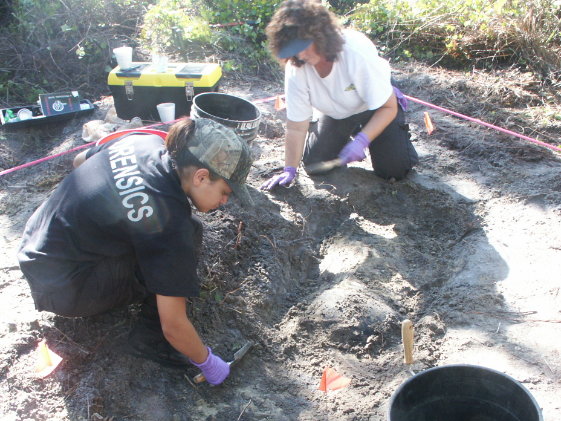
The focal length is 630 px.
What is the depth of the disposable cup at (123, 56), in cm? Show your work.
Opposite edges: (123, 46), (123, 70)
True size: about 12.8 cm
Size in pixels = 70 - 46 = 24 px
Depth = focal length * true size / size in pixels = 630 * 12.8 / 24 = 336.0 cm
